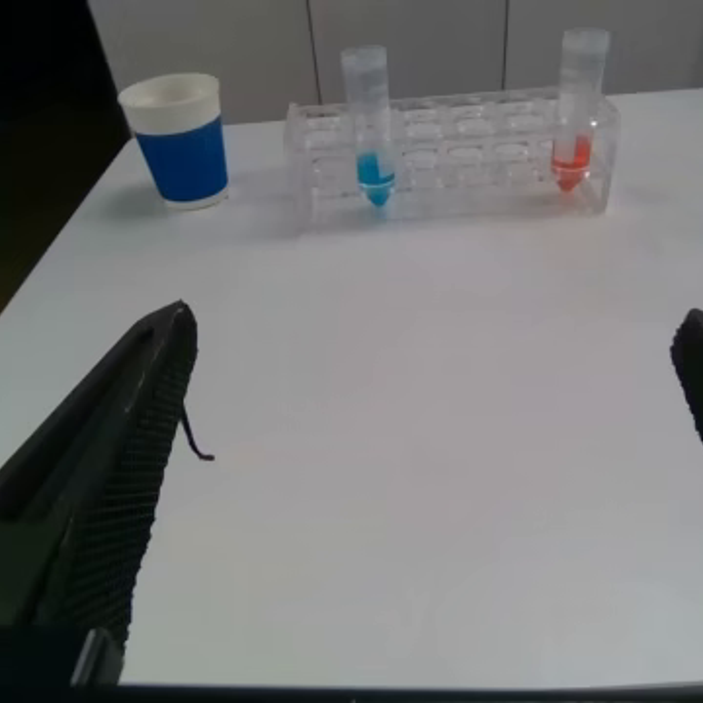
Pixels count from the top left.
**Do you think the blue-and-white paper cup is narrow enough for the gripper fingers if they open to 0.2 metres?**
yes

**quick one: does the blue-and-white paper cup move right or left to get to the test tube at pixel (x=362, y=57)?**
right

